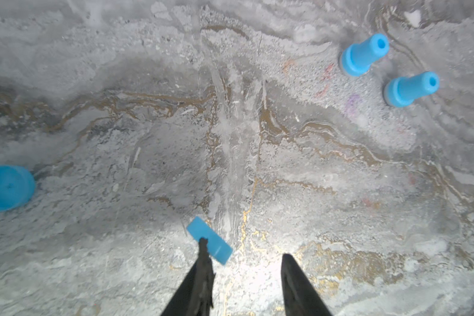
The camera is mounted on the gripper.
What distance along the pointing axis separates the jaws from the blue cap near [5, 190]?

0.037 m more.

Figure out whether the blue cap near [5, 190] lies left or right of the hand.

Hmm, left.

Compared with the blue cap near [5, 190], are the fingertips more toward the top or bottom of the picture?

The fingertips are closer to the bottom edge than the blue cap near [5, 190].

